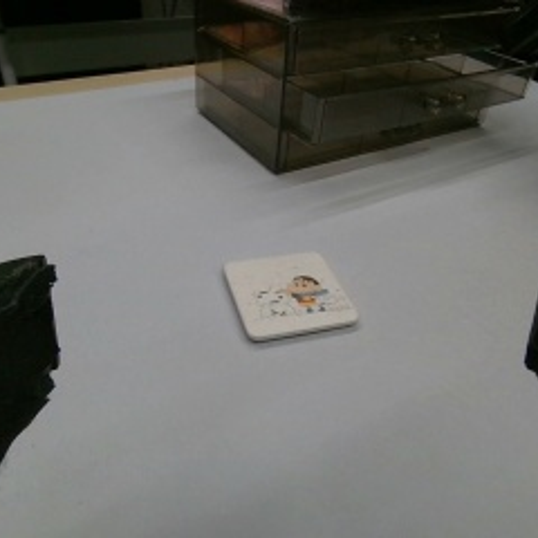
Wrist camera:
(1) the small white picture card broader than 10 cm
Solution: No
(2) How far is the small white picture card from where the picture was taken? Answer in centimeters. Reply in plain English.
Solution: Around 24.8 cm.
